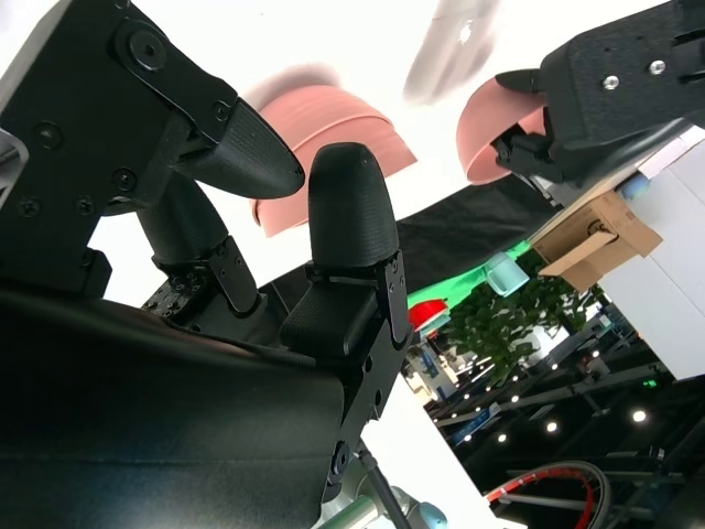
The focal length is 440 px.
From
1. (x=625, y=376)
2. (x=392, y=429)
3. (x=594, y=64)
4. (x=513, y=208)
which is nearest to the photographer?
(x=594, y=64)

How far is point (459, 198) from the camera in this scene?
3.288ft

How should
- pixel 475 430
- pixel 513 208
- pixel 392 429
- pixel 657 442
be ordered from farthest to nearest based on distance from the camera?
pixel 475 430
pixel 657 442
pixel 392 429
pixel 513 208

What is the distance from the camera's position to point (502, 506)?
4117mm

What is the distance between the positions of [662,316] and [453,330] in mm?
1796

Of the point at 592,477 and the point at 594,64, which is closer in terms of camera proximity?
the point at 594,64

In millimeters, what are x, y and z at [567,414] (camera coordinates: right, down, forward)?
(2105, 1455, 4275)

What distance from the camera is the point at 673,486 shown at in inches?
117.22

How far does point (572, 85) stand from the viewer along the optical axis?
209 millimetres

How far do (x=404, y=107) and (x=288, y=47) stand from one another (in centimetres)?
17.1

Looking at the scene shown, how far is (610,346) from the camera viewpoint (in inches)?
163.71

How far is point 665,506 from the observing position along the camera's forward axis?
291.6 centimetres

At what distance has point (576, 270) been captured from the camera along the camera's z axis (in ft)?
6.77

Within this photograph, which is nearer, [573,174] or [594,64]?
[594,64]

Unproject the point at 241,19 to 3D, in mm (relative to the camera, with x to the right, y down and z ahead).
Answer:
(-61, -134, 231)

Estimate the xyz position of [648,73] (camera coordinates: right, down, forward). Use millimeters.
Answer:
(139, -93, 204)

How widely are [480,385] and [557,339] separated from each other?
3.091 ft

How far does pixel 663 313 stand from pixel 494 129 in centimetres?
239.9

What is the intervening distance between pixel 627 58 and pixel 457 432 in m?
5.04

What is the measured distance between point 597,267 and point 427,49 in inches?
78.90

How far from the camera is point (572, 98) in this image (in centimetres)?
21.2

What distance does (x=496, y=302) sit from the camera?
3.79 meters
